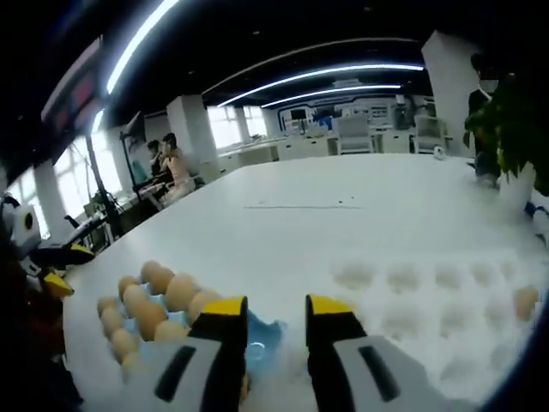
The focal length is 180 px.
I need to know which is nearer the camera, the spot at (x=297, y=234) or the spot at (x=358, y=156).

That would be the spot at (x=297, y=234).

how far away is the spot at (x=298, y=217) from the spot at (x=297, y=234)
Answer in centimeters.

That's roughly 6.0 centimeters.

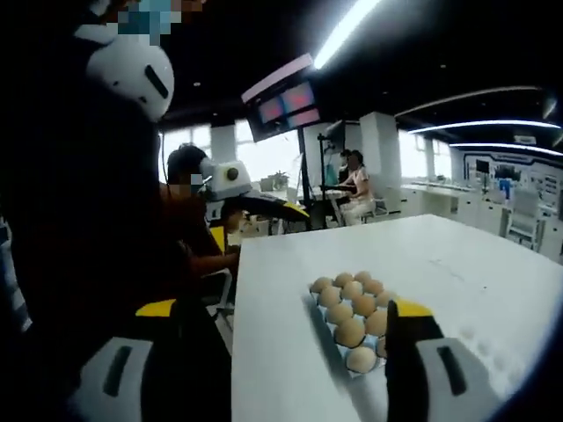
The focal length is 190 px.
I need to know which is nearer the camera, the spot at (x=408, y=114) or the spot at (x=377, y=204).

That would be the spot at (x=377, y=204).

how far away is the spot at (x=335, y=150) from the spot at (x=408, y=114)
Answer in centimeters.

That's roughly 364.5 centimeters.

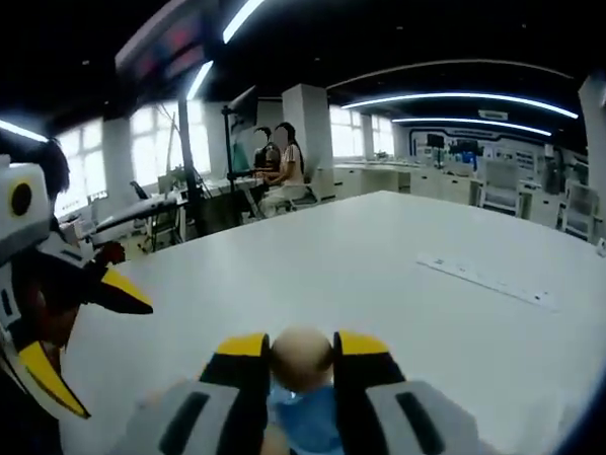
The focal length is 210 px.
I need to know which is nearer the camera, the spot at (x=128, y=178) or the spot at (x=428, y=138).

That would be the spot at (x=128, y=178).

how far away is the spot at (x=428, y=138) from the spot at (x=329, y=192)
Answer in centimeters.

That's roughly 315.3 centimeters.

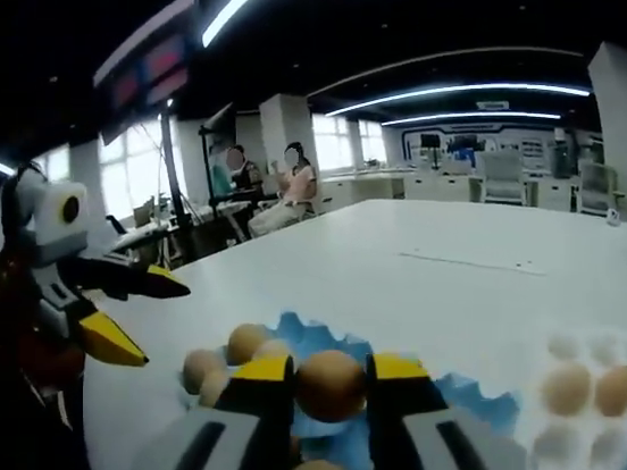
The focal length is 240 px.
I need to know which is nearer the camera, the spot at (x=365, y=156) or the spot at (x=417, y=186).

That would be the spot at (x=417, y=186).

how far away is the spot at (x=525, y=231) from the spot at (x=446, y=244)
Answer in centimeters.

That's roughly 25.3 centimeters.

